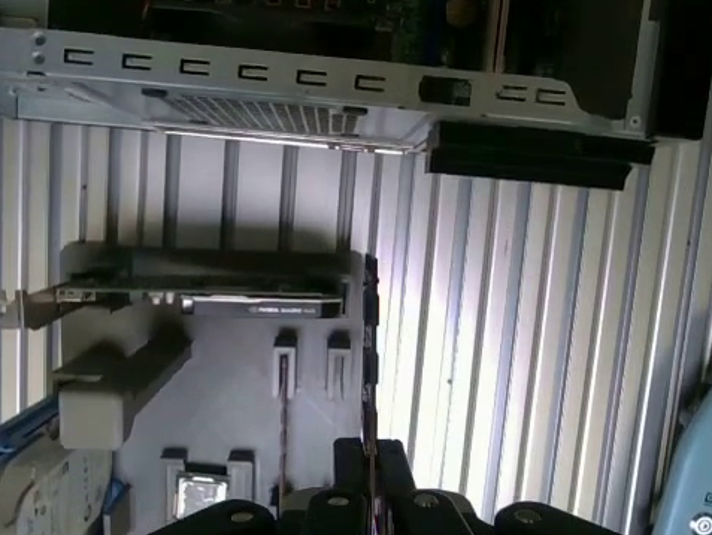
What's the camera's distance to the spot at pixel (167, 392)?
Somewhere near 397 mm.
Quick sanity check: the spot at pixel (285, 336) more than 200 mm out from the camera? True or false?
true
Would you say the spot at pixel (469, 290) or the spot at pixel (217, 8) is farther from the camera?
The more distant is the spot at pixel (469, 290).
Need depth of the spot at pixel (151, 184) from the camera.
387 mm, roughly.
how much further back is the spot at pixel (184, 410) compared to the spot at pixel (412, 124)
Estimated 135 mm.
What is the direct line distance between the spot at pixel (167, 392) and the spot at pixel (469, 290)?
Roughly 217 mm in a straight line.
